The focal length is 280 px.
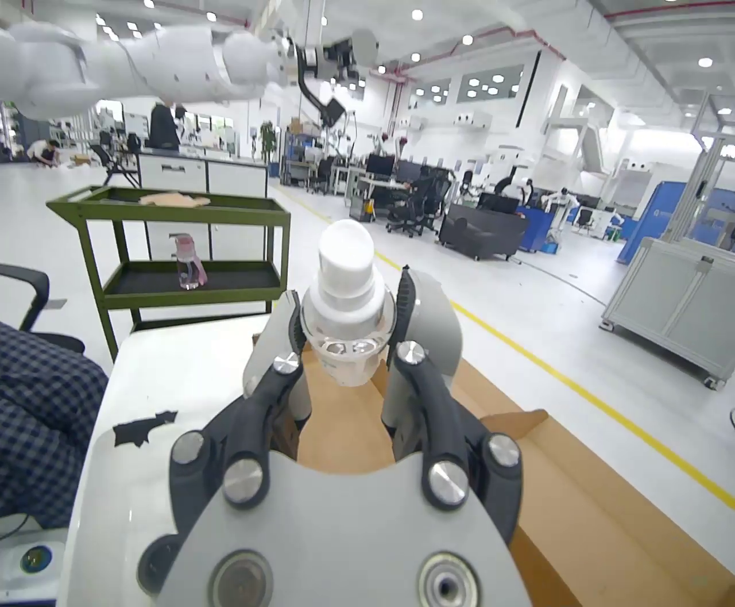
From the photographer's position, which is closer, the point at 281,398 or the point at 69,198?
the point at 281,398

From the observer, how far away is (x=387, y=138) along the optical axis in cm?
578.1

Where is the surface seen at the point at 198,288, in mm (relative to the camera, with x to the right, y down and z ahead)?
(-679, -15, 1124)

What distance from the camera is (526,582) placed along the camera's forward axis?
266mm

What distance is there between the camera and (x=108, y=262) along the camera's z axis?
1.98m

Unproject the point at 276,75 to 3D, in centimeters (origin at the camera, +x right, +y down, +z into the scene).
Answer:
(-15.9, -40.4, 49.2)

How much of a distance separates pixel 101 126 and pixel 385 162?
495.6 cm

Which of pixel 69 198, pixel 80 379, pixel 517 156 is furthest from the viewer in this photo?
pixel 517 156

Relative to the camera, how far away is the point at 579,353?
1.80 meters

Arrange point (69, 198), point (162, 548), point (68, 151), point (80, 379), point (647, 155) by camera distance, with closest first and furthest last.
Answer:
point (162, 548), point (80, 379), point (69, 198), point (647, 155), point (68, 151)

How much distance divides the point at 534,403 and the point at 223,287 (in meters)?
1.57

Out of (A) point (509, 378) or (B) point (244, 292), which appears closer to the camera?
(B) point (244, 292)

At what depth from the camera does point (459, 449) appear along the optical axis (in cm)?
6.4

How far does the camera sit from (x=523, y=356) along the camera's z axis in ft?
5.49

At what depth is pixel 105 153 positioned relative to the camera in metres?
3.91

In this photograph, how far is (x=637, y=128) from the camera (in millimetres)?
3888

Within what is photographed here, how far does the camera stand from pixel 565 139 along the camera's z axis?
11.614 feet

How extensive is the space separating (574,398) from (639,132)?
16.724 ft

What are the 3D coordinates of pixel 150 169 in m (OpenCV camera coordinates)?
(-1.168, -0.674, 1.453)

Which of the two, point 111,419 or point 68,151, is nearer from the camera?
point 111,419

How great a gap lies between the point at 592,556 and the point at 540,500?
75 mm

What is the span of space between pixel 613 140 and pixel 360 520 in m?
6.38

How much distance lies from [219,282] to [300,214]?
3079mm
